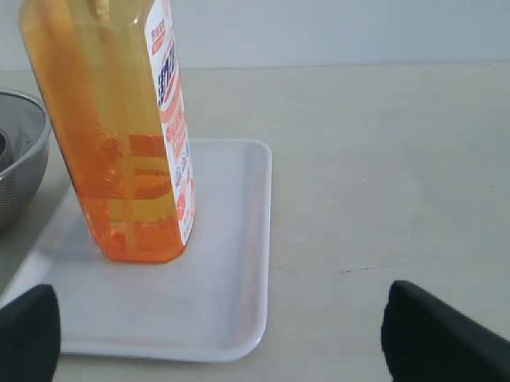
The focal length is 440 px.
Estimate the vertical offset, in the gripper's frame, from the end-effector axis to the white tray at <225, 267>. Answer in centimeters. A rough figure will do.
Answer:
down: 11 centimeters
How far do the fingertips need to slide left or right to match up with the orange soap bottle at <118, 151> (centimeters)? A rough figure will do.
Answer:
left: 7 centimeters
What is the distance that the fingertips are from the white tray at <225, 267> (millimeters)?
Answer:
235 millimeters
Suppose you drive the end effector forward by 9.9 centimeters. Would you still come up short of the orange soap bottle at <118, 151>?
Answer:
yes
